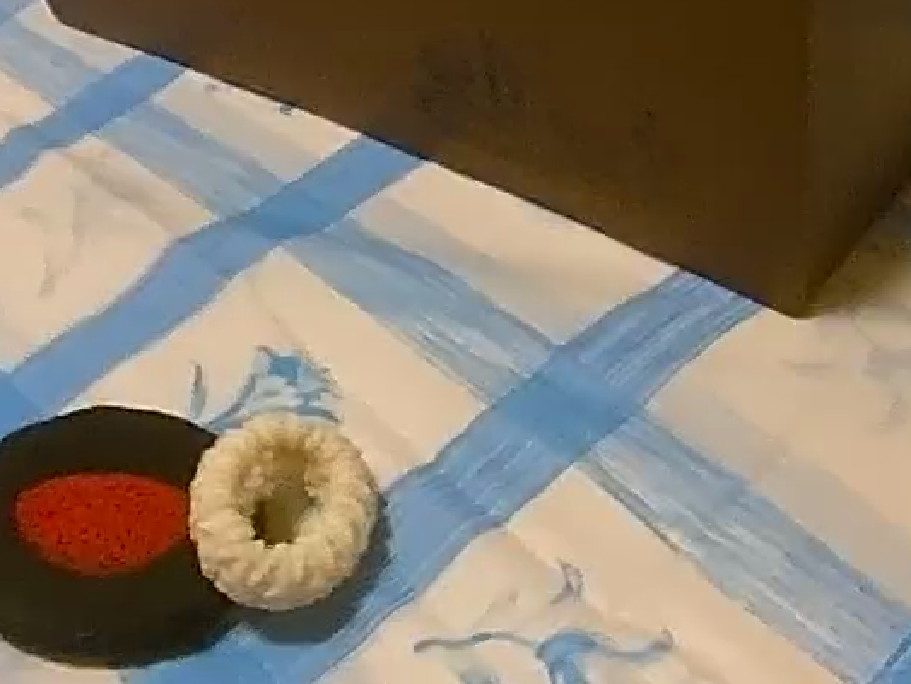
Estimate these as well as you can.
Is the left half of the image free of the cream chenille scrunchie?
no
Facing the lens head-on, would the cream chenille scrunchie be off to your right or left?
right
